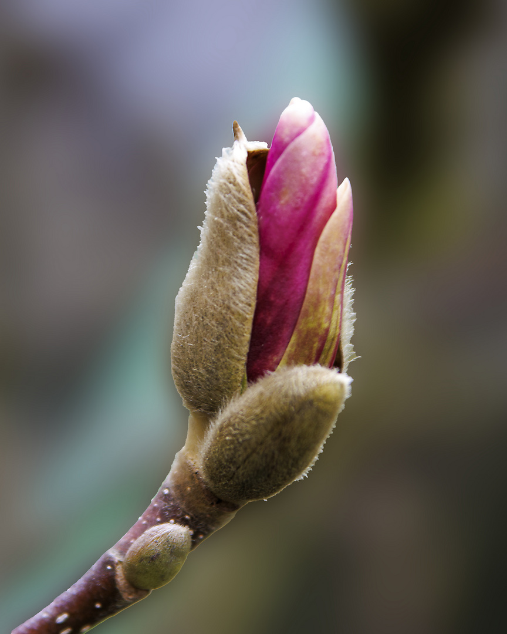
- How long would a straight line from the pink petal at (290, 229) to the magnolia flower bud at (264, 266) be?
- In the real scene, the pink petal at (290, 229) and the magnolia flower bud at (264, 266) are separated by 5 millimetres, point to point.
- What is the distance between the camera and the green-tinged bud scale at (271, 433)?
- Along the camera's viewing axis, the green-tinged bud scale at (271, 433) is 65 millimetres out.
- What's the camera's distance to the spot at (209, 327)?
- The spot at (209, 327) appears at a camera distance of 68 millimetres.
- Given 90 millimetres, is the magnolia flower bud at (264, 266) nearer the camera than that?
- yes
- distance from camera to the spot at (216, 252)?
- Measured from the camera, the spot at (216, 252) is 68 millimetres away.
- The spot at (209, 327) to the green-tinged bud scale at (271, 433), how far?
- In the real scene, the spot at (209, 327) and the green-tinged bud scale at (271, 433) are separated by 14 millimetres, point to point.
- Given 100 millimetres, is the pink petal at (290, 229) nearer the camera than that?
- yes
